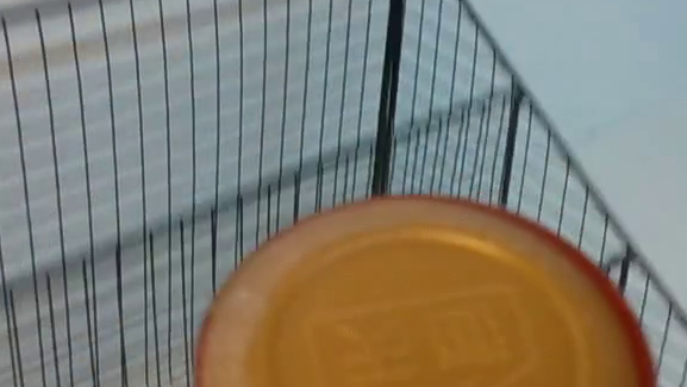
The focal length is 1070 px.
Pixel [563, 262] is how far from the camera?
9.1 centimetres
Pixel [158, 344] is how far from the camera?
63.1 centimetres
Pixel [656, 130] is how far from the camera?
94.0 centimetres
